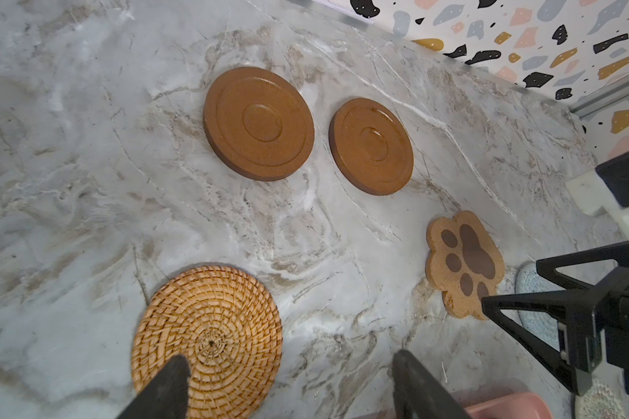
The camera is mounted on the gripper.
Query: Starting from the middle of the photo, should the arm slide left or right to avoid the pink tray at (523, 409)?
A) right
B) left
Result: B) left
Query: Which side of the photo is the pink tray at (523, 409) not on, right or left?
A) left
B) right
Result: A) left
